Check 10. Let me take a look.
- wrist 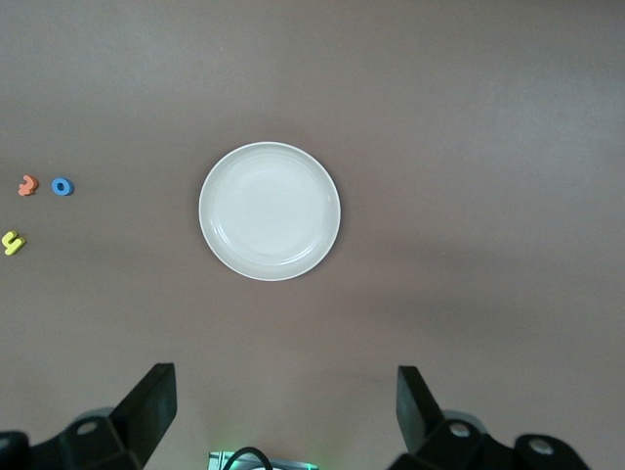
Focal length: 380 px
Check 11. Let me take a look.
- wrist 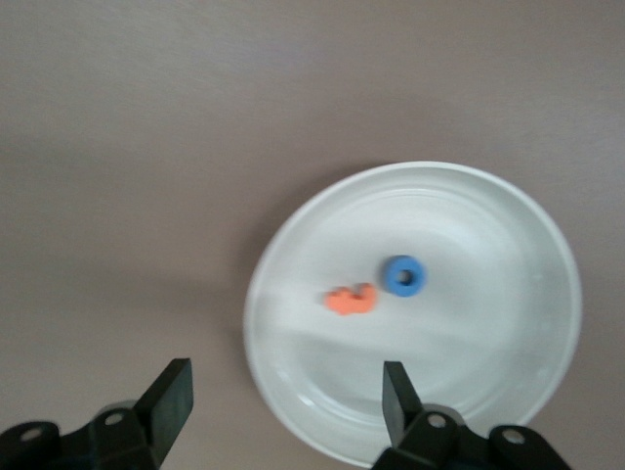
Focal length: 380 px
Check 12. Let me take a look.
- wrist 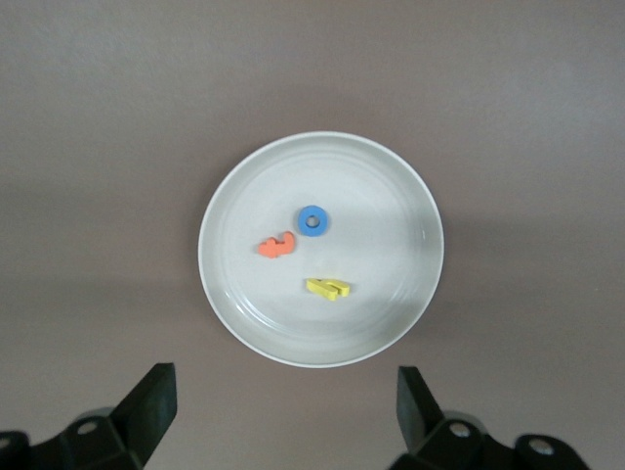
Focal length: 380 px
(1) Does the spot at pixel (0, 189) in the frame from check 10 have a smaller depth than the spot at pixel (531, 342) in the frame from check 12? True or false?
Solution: False
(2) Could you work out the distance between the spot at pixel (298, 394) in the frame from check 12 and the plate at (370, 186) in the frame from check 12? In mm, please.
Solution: 210 millimeters
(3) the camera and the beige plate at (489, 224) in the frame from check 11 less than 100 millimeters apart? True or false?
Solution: False
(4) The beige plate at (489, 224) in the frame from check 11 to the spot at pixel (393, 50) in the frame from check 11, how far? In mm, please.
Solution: 116 millimeters
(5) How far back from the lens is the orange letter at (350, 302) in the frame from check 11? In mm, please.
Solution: 237 millimeters
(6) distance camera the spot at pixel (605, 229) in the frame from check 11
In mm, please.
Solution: 239 millimeters
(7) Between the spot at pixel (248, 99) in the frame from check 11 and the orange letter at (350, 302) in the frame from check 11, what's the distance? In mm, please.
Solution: 136 millimeters
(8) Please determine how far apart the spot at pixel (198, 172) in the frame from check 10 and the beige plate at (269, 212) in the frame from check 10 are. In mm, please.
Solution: 116 millimeters
